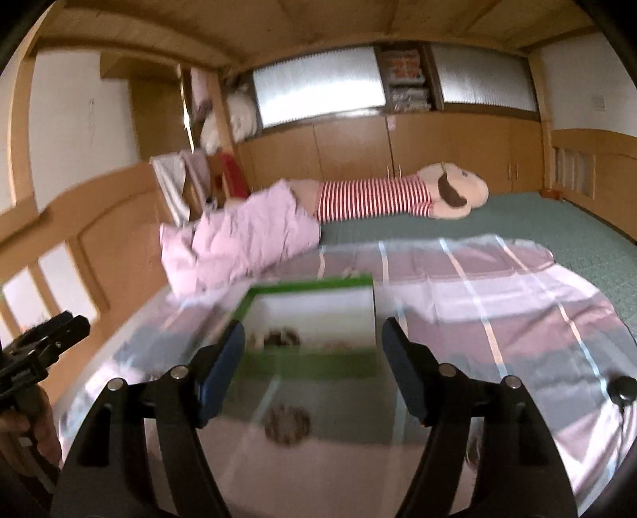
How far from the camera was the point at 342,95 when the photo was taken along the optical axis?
3.627ft

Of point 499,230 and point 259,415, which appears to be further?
point 499,230

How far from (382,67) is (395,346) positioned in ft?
4.714

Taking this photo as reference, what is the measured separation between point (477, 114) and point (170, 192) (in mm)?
1516

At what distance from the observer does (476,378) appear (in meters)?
0.276

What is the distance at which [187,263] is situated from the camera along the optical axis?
698 mm

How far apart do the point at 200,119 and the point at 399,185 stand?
4.101 feet

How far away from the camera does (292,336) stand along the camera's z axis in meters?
0.424

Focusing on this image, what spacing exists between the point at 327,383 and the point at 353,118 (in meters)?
1.194

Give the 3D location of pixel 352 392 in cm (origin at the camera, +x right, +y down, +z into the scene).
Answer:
(5.7, 20.2, 33.0)

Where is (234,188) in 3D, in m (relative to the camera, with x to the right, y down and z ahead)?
(-0.426, -0.379, 1.218)

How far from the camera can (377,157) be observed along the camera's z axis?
45.91 inches

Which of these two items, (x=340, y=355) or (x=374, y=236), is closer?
(x=340, y=355)

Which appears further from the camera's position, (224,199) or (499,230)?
(224,199)

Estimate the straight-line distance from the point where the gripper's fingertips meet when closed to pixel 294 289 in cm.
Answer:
41.3

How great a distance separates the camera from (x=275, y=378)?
1.251 feet

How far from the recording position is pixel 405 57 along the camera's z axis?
1059 mm

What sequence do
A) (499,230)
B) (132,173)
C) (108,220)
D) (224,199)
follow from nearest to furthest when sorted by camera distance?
(108,220) → (132,173) → (499,230) → (224,199)

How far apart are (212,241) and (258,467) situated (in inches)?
26.72

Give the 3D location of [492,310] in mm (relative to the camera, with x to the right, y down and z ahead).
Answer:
(360, 104, 393)

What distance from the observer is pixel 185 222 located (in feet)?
2.779

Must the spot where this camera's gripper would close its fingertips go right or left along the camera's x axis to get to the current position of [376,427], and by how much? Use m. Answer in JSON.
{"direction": "right", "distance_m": 0.082}

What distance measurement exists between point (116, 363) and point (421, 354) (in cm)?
69.4

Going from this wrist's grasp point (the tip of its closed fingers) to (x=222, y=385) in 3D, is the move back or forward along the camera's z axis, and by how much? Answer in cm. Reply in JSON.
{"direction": "back", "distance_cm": 4.8}

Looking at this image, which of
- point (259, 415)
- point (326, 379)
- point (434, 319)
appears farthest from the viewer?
point (434, 319)

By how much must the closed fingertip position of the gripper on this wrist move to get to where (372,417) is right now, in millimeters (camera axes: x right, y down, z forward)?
(78, 183, 154)

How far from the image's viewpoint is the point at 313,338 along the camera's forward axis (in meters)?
0.459
